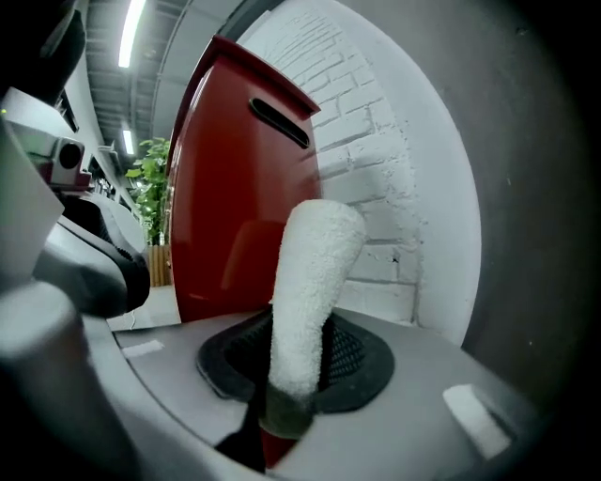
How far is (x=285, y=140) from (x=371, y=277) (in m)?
0.227

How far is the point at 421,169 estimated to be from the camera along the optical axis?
0.141m

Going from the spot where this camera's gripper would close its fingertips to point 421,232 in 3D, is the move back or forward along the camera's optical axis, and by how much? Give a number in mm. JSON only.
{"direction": "forward", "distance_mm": 44}

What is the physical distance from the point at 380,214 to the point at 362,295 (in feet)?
0.443

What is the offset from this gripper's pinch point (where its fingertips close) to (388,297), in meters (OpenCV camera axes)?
(0.148, 0.043, 0.084)

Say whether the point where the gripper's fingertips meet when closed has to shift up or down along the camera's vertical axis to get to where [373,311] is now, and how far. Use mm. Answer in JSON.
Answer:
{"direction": "down", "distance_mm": 73}

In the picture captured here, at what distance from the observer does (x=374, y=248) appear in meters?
0.205

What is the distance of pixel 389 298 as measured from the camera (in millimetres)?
189

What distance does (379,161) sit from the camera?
0.621 ft

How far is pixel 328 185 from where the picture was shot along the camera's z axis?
253 mm

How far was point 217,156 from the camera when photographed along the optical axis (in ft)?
0.279

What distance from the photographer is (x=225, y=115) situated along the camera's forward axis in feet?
0.285

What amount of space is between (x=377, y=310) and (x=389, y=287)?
4.7cm

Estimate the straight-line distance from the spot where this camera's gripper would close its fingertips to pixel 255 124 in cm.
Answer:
15.9

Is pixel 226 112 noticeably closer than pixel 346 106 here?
Yes

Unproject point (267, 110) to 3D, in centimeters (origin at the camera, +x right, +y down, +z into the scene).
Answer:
(-3.3, -13.3, 11.9)

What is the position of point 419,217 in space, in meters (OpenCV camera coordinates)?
(0.161, -0.025, 0.155)

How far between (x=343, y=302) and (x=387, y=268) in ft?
0.332

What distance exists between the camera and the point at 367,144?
198 millimetres

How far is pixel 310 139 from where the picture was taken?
0.178 meters

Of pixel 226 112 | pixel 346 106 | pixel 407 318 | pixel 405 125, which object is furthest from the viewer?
pixel 346 106

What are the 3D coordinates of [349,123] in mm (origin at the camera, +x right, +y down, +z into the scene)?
(95, -206, 212)

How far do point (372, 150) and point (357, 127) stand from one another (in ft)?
0.187

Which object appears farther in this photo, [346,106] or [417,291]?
[346,106]

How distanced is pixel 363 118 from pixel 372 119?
1.6 centimetres

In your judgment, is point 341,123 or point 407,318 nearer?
point 407,318

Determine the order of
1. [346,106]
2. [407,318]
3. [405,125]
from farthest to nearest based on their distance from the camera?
[346,106] > [407,318] > [405,125]
